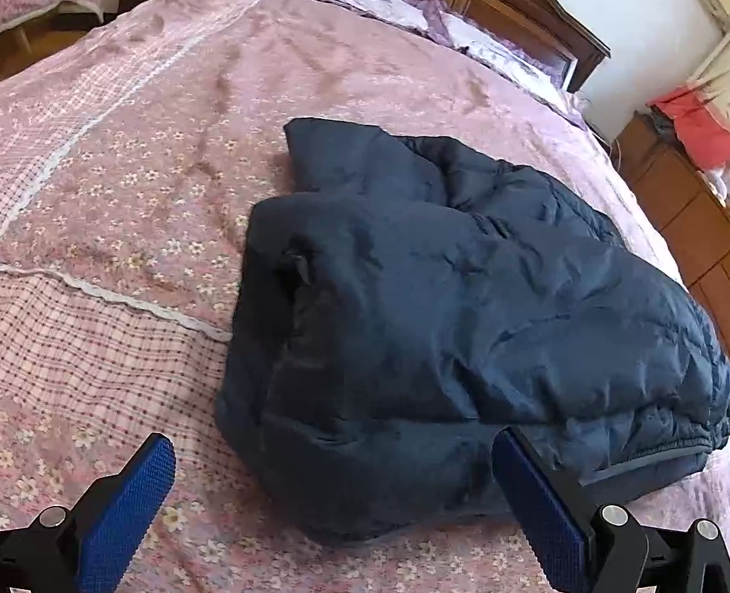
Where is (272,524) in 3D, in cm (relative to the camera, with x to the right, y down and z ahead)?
(-4.3, 10.8, 16.1)

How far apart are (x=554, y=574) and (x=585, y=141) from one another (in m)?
1.672

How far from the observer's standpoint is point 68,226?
0.219 metres

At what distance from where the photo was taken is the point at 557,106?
145.1 cm

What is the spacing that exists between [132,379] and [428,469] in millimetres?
154

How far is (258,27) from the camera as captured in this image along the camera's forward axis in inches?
26.49

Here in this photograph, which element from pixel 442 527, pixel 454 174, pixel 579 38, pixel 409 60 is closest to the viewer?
pixel 442 527

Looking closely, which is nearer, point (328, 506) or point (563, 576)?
point (563, 576)

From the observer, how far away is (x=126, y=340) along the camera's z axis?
18.9 cm

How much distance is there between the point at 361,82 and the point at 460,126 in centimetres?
19.3

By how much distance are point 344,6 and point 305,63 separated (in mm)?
803

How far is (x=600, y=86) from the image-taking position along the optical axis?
6.055 ft

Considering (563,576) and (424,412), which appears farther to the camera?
(424,412)

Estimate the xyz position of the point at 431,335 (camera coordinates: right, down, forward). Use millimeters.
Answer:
(23, 13, 132)

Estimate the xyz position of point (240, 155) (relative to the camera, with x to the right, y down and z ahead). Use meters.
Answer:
(-0.114, -0.136, 0.341)

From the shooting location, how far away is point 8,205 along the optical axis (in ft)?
0.660

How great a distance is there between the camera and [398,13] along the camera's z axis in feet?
3.980

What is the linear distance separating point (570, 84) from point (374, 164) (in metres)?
2.213

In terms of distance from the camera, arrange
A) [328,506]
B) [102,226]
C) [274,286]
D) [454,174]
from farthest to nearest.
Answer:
1. [454,174]
2. [102,226]
3. [274,286]
4. [328,506]

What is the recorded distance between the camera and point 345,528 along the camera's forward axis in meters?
0.132

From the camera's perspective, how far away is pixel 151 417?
167 mm

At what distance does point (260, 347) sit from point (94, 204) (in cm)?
20.2

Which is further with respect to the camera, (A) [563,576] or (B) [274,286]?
(B) [274,286]
